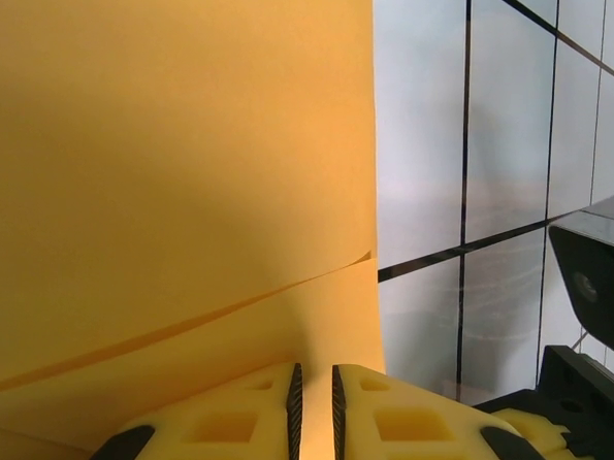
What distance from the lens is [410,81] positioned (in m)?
0.124

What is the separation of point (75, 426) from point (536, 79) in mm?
226

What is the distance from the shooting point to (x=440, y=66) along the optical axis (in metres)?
0.135

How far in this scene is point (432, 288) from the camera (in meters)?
0.144

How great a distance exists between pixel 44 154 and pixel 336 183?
0.064 metres

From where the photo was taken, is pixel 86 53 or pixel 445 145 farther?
pixel 445 145

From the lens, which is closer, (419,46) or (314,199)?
(314,199)

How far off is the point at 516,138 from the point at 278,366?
16.0cm

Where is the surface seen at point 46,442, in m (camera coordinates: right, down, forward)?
(-0.041, 0.034, 0.064)

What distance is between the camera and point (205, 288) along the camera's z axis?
0.081m

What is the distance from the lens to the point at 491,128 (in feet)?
0.548

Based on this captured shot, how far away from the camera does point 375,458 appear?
0.056m

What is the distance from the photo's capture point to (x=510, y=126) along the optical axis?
0.588ft

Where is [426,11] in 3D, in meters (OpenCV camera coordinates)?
(0.038, -0.068, 0.127)

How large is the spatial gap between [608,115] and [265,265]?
13.29 inches

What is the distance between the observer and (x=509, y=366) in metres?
0.205

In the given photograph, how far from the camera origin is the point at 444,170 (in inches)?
5.61

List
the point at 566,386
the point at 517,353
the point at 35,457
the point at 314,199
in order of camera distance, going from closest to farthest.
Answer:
1. the point at 35,457
2. the point at 314,199
3. the point at 566,386
4. the point at 517,353

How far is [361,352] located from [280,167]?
2.36 inches

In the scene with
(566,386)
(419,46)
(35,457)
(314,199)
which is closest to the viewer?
(35,457)

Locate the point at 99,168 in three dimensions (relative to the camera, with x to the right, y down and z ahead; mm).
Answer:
(-34, -10, 66)

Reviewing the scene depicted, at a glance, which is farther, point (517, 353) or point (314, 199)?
point (517, 353)

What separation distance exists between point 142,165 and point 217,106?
19 millimetres
